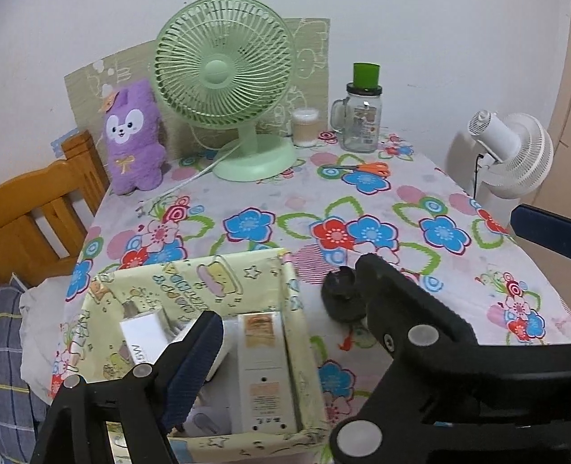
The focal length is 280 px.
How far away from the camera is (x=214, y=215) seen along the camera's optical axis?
0.42 metres

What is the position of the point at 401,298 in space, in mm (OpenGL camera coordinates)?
(33, -19, -73)

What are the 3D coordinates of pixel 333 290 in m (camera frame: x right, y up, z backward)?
(0.050, -0.061, -0.281)

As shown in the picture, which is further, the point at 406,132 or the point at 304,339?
the point at 406,132

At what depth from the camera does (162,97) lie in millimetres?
365

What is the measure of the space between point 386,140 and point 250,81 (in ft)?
1.25

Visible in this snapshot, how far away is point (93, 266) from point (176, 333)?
0.771ft

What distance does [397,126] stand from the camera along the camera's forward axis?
0.68 m

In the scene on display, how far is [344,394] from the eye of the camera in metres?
0.22

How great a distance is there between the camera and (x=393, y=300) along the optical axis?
0.246ft

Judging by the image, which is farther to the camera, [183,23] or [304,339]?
[183,23]

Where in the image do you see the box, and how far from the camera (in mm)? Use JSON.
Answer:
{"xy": [269, 442], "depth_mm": 119}

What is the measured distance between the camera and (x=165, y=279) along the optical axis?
0.23 m

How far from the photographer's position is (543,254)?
35.43 inches

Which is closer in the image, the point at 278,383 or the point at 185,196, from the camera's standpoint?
the point at 278,383

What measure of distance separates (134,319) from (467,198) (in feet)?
1.74

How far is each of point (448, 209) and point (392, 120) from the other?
37.6 centimetres

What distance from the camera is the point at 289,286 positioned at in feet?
0.66
